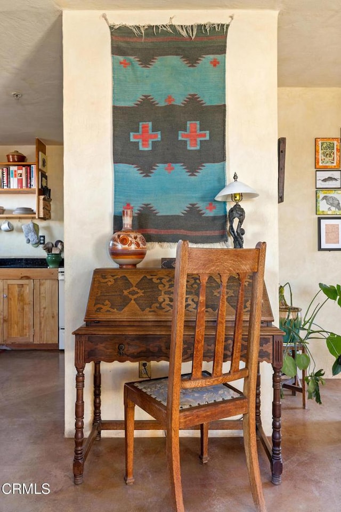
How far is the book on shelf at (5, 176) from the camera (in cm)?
462.9
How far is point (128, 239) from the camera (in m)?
2.043
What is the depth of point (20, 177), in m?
4.590
